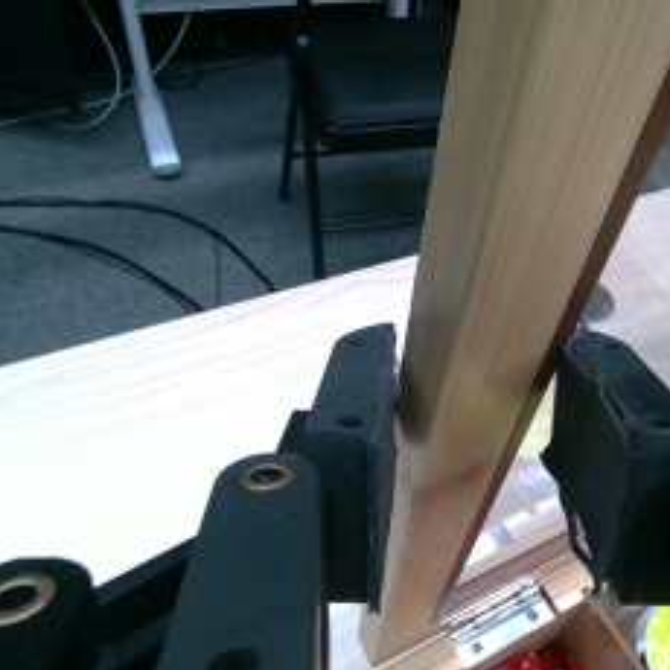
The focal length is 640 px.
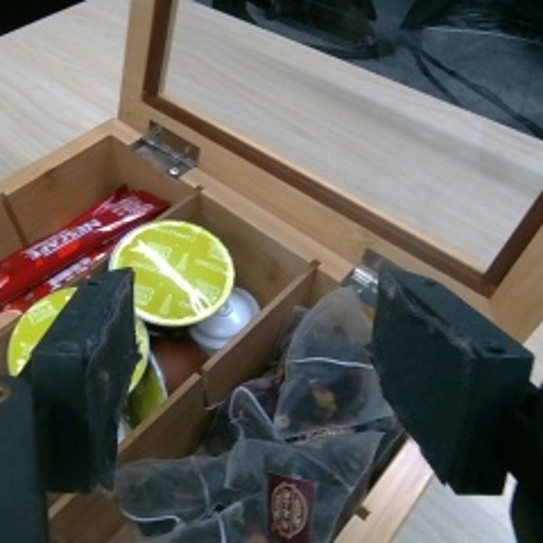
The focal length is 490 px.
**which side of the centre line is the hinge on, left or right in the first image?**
Right.

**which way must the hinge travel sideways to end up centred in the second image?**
Right.

